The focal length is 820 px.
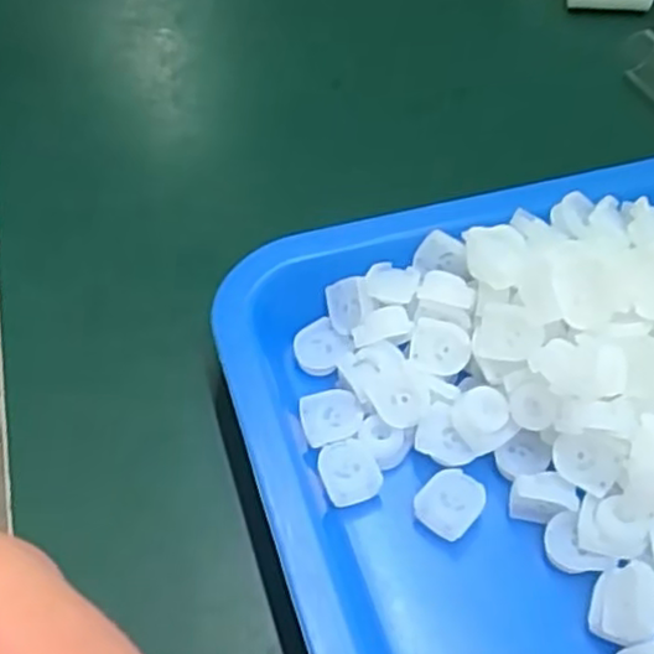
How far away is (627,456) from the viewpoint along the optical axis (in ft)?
0.733

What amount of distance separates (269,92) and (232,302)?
1.019 ft

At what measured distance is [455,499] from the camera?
0.759 ft

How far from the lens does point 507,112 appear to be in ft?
1.748

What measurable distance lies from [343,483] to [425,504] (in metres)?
0.024

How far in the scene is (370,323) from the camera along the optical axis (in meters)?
0.258

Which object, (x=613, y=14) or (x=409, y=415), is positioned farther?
(x=613, y=14)

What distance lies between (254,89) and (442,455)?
35.7 centimetres

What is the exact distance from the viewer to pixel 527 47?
1.604 feet

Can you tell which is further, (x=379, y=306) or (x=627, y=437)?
(x=379, y=306)

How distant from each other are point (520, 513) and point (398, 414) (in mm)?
45

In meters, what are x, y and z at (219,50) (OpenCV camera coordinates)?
(-0.066, -0.169, 0.509)

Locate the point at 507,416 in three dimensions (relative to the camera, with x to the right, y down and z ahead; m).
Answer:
(0.053, 0.026, 0.239)

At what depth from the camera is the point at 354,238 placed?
27.9 cm

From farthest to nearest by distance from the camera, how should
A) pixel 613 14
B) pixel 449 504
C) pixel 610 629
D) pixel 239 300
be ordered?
pixel 613 14 → pixel 239 300 → pixel 449 504 → pixel 610 629

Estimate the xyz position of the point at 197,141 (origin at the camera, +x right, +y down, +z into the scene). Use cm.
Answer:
(-8.8, -12.6, 56.2)

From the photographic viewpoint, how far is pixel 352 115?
0.541 metres

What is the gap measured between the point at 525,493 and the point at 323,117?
1.224ft

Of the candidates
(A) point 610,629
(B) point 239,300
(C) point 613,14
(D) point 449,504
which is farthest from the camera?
(C) point 613,14

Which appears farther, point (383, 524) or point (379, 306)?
point (379, 306)

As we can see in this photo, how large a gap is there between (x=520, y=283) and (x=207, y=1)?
320 mm

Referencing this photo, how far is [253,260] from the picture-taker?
0.268 metres

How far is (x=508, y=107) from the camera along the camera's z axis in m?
0.530
